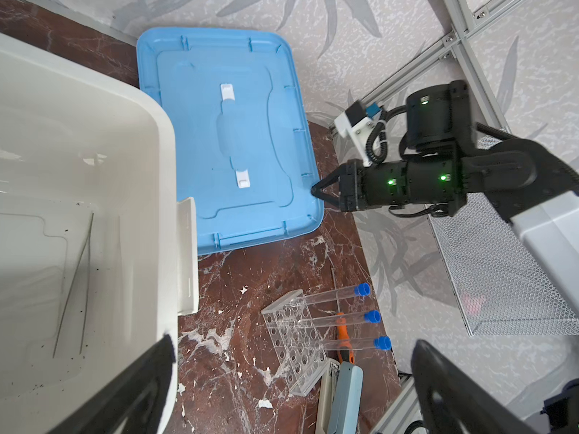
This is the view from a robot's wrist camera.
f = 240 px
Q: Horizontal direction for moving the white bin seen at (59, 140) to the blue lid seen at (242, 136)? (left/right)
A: right
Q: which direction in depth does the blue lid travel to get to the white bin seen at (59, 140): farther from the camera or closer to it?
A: closer
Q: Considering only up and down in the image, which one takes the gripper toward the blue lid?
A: up
